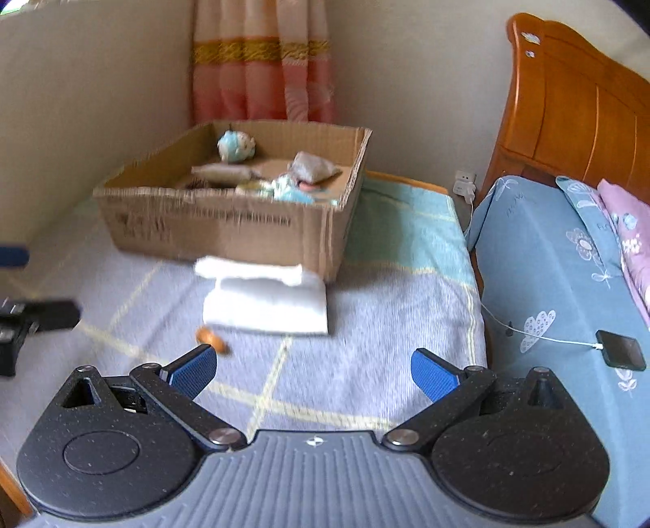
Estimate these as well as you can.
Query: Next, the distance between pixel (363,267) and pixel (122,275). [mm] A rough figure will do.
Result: About 242 mm apart.
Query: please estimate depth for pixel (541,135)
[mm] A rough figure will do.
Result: Roughly 688 mm.
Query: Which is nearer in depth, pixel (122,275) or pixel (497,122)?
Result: Pixel (122,275), it seems.
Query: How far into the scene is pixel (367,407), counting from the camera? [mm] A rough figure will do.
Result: I'd estimate 184 mm.
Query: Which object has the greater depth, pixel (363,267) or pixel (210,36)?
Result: I think pixel (210,36).
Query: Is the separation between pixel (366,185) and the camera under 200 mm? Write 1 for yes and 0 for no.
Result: 0
